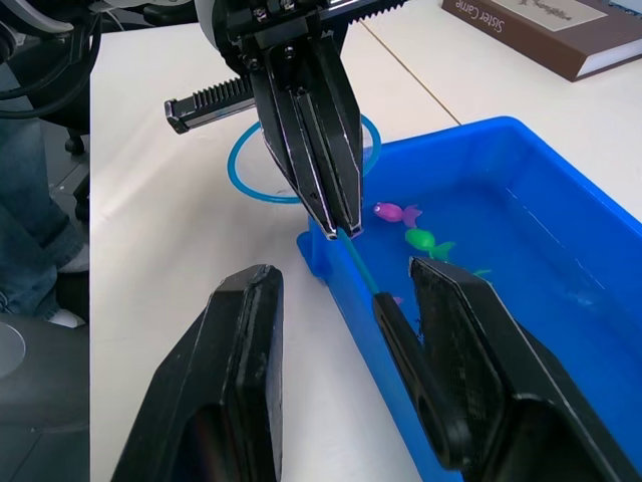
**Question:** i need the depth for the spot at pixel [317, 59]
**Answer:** 139 millimeters.

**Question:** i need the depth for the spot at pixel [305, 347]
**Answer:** 243 millimeters.

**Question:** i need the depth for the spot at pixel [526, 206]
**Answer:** 299 millimeters.

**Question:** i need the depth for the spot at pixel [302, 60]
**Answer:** 144 millimeters.

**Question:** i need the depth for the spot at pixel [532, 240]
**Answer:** 287 millimeters.

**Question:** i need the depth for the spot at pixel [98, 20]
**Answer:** 243 millimeters.

